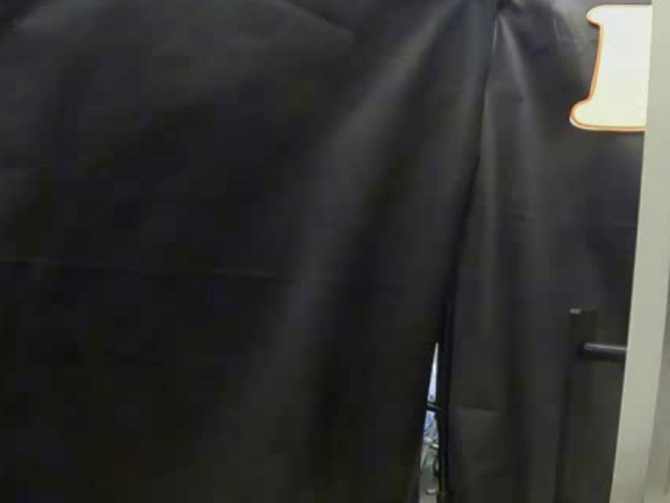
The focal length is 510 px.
> Along the viewing direction, how far away is point (332, 421)?
[A] 20.1 centimeters
[B] 37.8 centimeters
[C] 10.7 centimeters
[D] 71.0 centimeters
[D] 71.0 centimeters
> What distance separates point (234, 90) from the camera?
[A] 61.8 centimeters
[B] 39.4 centimeters
[A] 61.8 centimeters
> In terms of distance to the camera, which is greater: point (329, 92) or point (489, 143)?
[A] point (329, 92)
[B] point (489, 143)
[B] point (489, 143)
